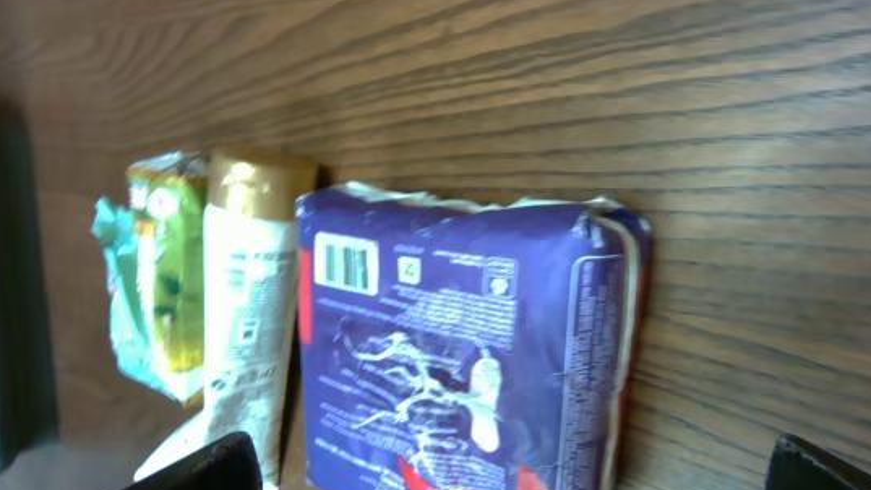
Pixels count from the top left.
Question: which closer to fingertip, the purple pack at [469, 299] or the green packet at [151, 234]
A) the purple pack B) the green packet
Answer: A

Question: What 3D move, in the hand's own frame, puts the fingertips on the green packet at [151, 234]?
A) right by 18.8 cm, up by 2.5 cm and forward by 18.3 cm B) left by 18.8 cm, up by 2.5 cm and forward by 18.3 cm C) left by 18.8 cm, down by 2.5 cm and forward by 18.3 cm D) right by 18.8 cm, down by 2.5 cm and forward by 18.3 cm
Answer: C

